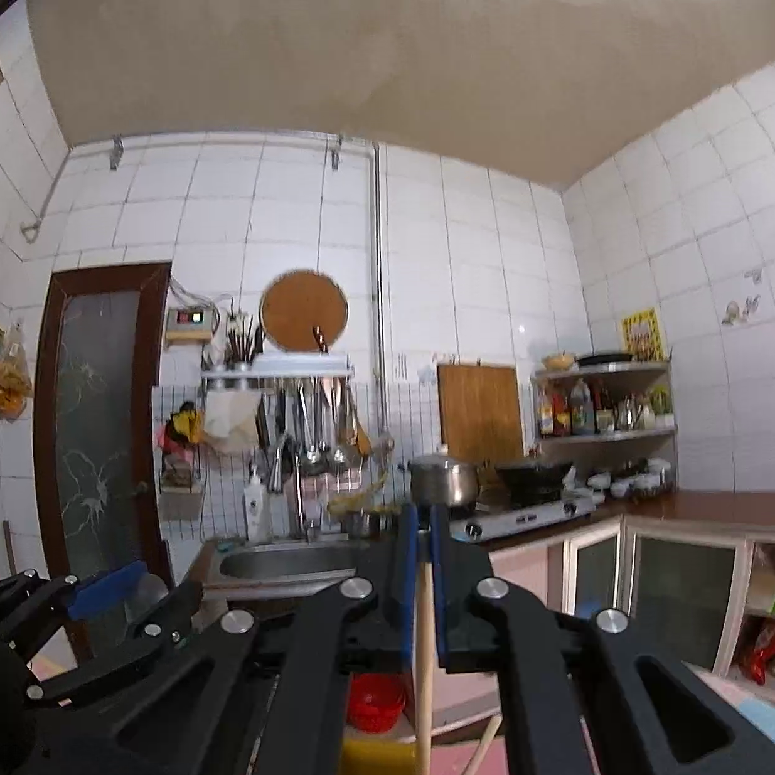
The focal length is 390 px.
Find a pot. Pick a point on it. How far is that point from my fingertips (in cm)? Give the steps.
Where the fingertips would meet: pixel (423, 518), depth ≈ 12.9 cm
Pot: pixel (438, 480), depth ≈ 127.6 cm
Ahead = object depth - fingertip depth = 127.6 - 12.9 = 114.7 cm
Right of the fingertips ≈ 5.9 cm
Down from the fingertips ≈ 19.0 cm
Total distance = √(ahead² + right² + down²) = √(114.7² + 5.9² + 19.0²) = 116.4 cm
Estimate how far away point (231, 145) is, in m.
1.441
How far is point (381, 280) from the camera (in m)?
1.664
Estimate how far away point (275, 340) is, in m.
1.461
